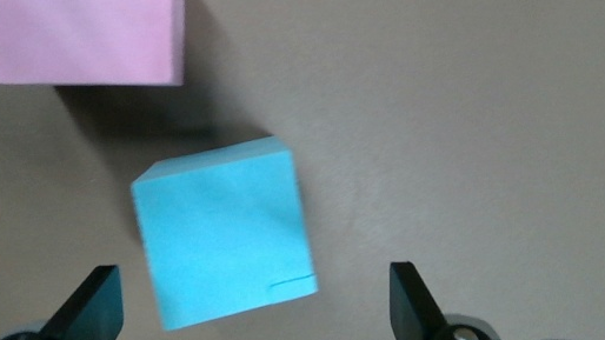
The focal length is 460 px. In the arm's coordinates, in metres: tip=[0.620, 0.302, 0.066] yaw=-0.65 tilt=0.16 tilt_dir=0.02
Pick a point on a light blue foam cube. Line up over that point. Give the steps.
Light blue foam cube: at (221, 244)
Going straight down, the gripper lands at: (253, 257)
Offset right in the image ≈ -0.013 m
Offset up in the image ≈ 0.005 m
Image right, in the arm's axes = (cos(yaw), sin(yaw)) = (cos(-0.65), sin(-0.65)) = (0.796, -0.605)
Image up, in the arm's axes = (-sin(yaw), cos(yaw)) = (0.605, 0.796)
Move = offset right × image right + offset up × image up = -0.013 × (0.796, -0.605) + 0.005 × (0.605, 0.796) = (-0.007, 0.012) m
Target = tip + move = (0.620, 0.302) + (-0.007, 0.012) = (0.613, 0.314) m
Length of the move = √((-0.007)² + 0.012²) = 0.014 m
Lined up to begin with (within 0.02 m)? 0.014 < 0.02, so yes
